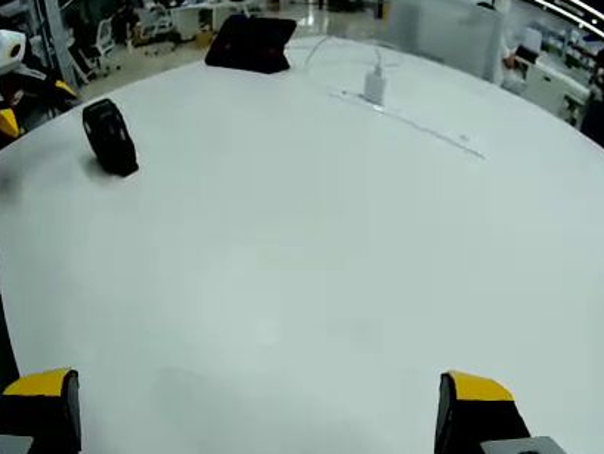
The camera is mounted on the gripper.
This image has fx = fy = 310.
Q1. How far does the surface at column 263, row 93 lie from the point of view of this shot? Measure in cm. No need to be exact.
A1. Depth: 50 cm.

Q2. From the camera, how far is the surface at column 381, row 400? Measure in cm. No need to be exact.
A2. I'd say 17 cm.

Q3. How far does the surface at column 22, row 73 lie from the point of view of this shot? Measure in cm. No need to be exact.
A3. About 29 cm from the camera.

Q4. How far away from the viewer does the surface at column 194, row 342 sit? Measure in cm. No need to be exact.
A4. Roughly 19 cm.

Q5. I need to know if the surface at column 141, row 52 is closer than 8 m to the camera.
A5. yep

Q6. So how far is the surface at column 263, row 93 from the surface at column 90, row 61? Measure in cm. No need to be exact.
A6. Roughly 444 cm.

